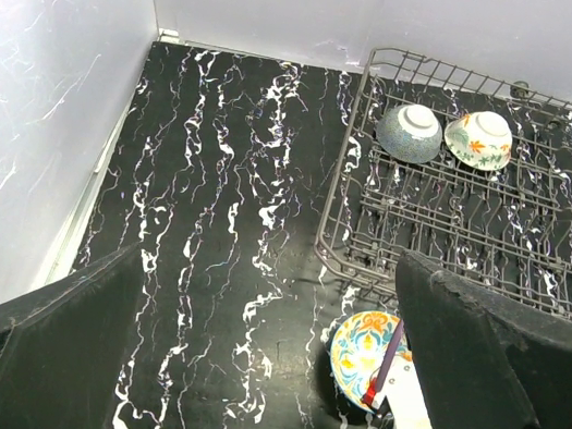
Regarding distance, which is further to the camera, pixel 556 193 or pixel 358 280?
pixel 556 193

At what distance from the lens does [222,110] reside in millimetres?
739

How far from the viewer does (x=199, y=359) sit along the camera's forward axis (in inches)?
21.22

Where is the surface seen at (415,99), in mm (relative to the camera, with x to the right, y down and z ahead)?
(249, -221, 820)

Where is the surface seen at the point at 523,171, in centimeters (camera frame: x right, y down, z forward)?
(42.5, -7.7, 76.9)

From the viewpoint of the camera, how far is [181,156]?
0.680 m

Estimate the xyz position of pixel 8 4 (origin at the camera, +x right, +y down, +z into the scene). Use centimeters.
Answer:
(-27.5, -20.7, 40.2)

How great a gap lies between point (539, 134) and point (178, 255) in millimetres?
709

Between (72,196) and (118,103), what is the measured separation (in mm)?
180

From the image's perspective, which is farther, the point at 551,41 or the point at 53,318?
the point at 551,41

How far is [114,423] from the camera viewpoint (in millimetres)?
492

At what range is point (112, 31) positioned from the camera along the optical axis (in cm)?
63.4

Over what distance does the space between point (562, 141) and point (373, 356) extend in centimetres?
59.0

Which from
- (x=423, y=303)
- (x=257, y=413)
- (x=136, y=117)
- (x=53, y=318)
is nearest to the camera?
(x=53, y=318)

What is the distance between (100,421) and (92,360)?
0.80 inches

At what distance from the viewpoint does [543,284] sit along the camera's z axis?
663 mm

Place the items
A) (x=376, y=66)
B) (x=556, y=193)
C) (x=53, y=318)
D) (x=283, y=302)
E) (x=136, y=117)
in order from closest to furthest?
(x=53, y=318) → (x=283, y=302) → (x=136, y=117) → (x=556, y=193) → (x=376, y=66)

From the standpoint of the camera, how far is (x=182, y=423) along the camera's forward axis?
50.3 cm

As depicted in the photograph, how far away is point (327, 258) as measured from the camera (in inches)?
24.90

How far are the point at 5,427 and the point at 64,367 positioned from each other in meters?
0.020

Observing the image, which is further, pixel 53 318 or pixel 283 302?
pixel 283 302

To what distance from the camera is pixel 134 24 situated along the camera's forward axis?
0.706m

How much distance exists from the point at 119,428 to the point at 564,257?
27.34 inches
